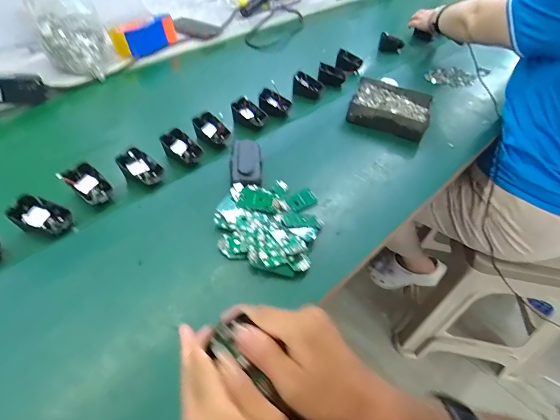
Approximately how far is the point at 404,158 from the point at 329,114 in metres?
0.180

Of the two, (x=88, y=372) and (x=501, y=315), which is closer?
(x=88, y=372)

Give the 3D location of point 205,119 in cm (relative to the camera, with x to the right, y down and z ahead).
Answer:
(-13.9, -16.9, 63.1)

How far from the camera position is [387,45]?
0.953 meters

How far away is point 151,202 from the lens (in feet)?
1.697

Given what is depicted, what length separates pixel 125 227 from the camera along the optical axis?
508 mm

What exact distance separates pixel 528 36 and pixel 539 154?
225 mm

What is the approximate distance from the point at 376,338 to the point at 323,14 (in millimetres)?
1097

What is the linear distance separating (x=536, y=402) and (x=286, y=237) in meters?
1.096

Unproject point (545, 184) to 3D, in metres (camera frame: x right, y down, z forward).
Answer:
(0.527, -0.050, 0.669)

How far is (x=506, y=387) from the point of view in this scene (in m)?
1.048

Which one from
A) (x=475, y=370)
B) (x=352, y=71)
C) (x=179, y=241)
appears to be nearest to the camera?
(x=179, y=241)

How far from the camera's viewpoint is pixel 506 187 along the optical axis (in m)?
0.716

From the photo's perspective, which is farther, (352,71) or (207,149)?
(352,71)

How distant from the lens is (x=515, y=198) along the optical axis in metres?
0.707

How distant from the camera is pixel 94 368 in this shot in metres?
0.364

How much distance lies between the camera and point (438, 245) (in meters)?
1.257

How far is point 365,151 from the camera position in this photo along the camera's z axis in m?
0.631

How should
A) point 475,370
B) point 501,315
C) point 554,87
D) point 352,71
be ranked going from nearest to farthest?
point 554,87, point 352,71, point 475,370, point 501,315

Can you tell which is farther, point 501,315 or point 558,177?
point 501,315

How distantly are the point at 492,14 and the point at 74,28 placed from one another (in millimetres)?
913

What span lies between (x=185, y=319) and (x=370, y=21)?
1.112m

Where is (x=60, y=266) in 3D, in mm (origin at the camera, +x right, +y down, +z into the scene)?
(-306, 78, 470)
